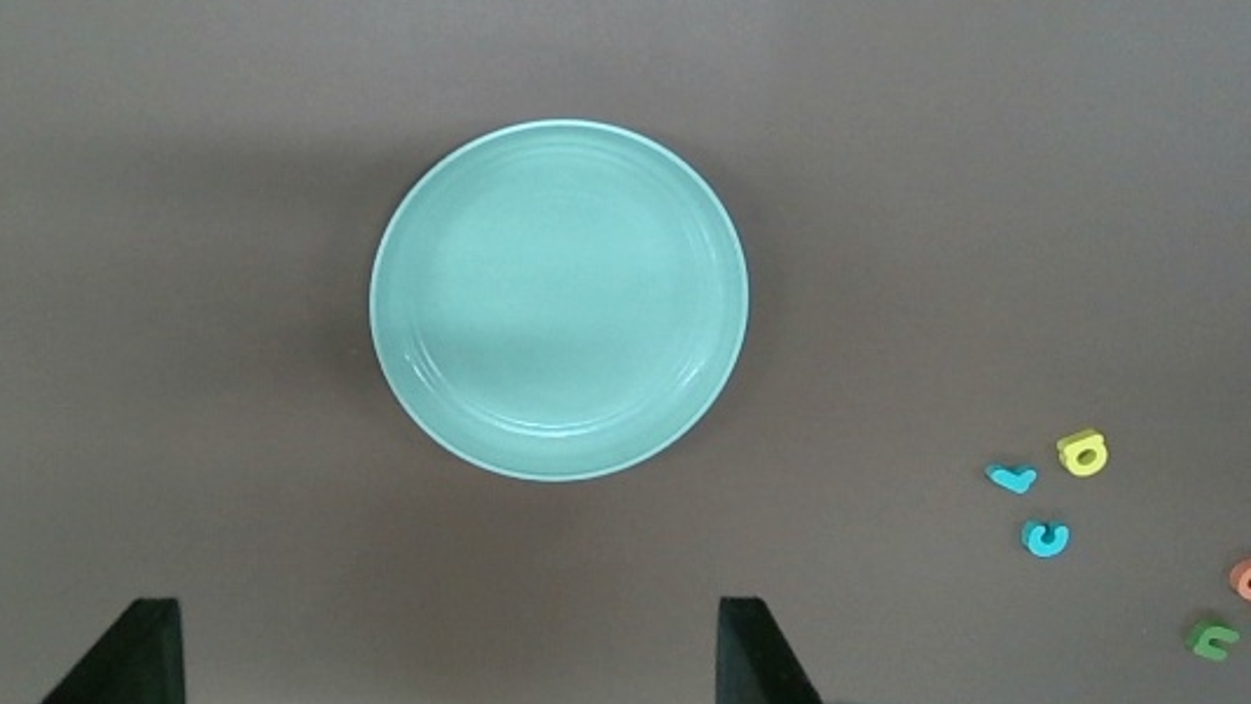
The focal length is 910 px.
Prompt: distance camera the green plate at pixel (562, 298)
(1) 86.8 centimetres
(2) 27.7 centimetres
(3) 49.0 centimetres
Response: 3

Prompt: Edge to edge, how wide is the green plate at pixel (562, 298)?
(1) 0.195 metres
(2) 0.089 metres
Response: 1

